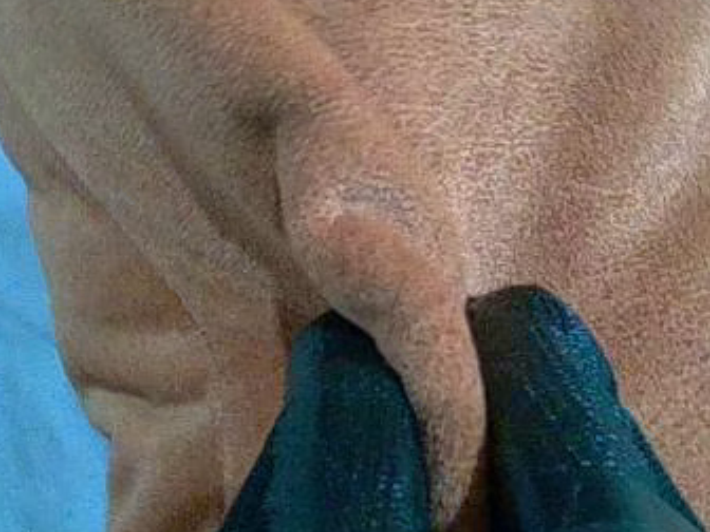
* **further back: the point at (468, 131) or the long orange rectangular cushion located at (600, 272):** Not found
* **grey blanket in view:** 0
